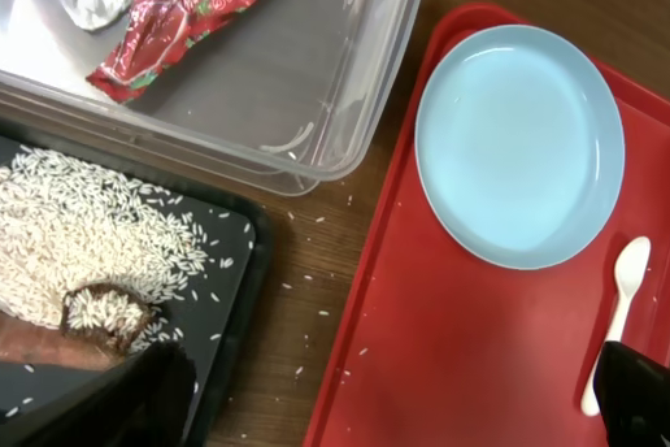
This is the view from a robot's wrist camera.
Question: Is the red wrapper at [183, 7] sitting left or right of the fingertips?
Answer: From the hand's current position, the red wrapper at [183, 7] is to the left.

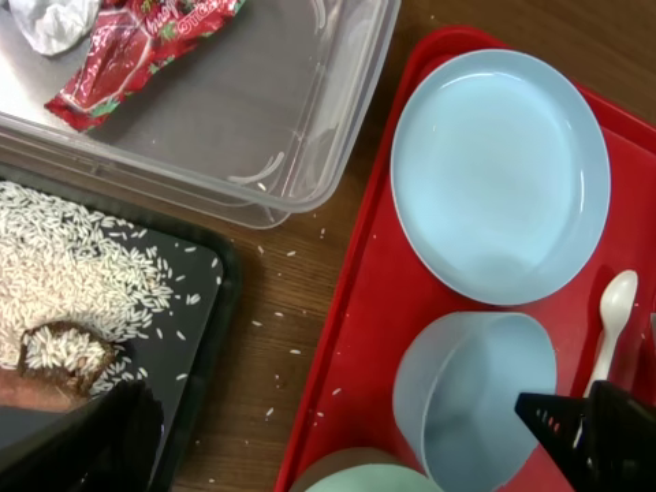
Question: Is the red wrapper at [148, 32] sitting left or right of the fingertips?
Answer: From the hand's current position, the red wrapper at [148, 32] is to the left.

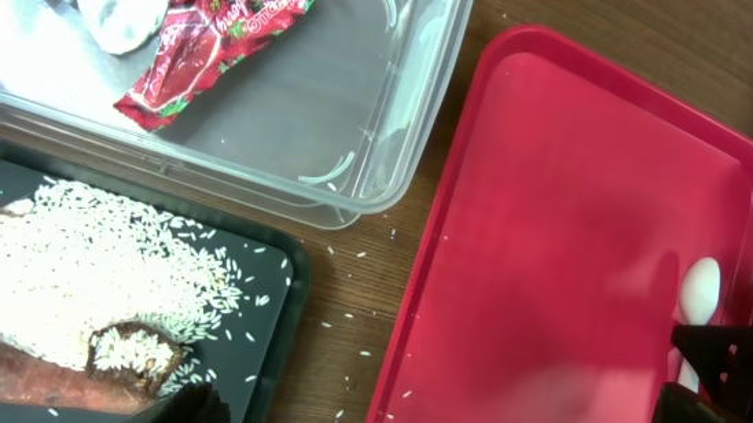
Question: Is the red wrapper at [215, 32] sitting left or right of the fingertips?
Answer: From the hand's current position, the red wrapper at [215, 32] is to the left.

